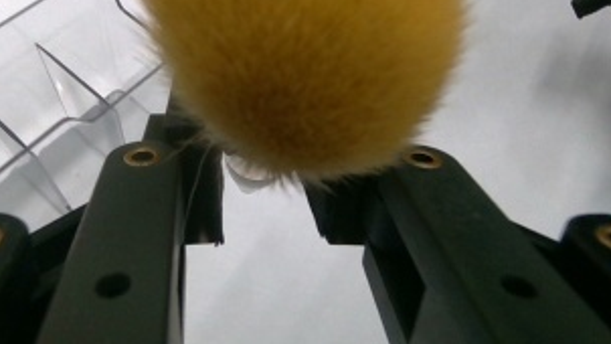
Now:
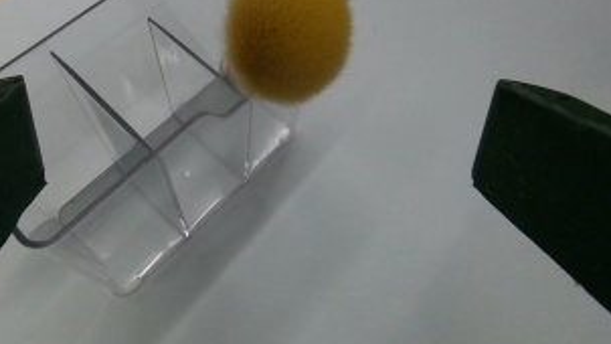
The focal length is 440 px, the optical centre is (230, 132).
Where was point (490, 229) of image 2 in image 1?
hidden
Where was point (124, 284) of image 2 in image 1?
hidden
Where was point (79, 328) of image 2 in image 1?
out of view
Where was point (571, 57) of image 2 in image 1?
hidden
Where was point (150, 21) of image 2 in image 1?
[38, 46]
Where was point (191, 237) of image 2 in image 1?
hidden
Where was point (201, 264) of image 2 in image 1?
hidden
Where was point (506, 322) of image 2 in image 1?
[341, 281]
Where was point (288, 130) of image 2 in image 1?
hidden
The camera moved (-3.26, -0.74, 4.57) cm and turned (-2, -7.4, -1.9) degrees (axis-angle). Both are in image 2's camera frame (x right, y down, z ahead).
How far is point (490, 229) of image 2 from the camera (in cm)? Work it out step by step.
In image 1: hidden, so can't triangulate
Depth ≈ 21.8 cm
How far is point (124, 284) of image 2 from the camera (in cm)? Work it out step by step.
In image 1: hidden, so can't triangulate
Depth ≈ 20.8 cm
